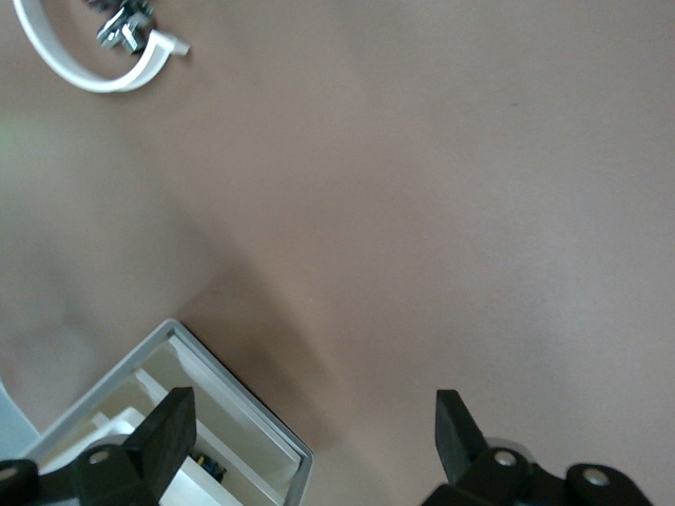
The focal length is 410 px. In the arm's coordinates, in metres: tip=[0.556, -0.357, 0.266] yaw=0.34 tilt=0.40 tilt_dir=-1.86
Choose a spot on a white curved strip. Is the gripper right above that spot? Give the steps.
White curved strip: at (162, 44)
Going straight down, the gripper lands at: (394, 214)
Offset right in the image ≈ -0.215 m
Offset up in the image ≈ 0.158 m
Image right, in the arm's axes = (cos(yaw), sin(yaw)) = (cos(0.34), sin(0.34)) = (0.943, 0.333)
Image up, in the arm's axes = (-sin(yaw), cos(yaw)) = (-0.333, 0.943)
Move = offset right × image right + offset up × image up = -0.215 × (0.943, 0.333) + 0.158 × (-0.333, 0.943) = (-0.255, 0.077) m
Goal = tip + move = (0.556, -0.357) + (-0.255, 0.077) = (0.301, -0.280) m
Length of the move = √((-0.255)² + 0.077²) = 0.266 m
Lined up (within 0.02 m)? 0.266 ≥ 0.02, so no
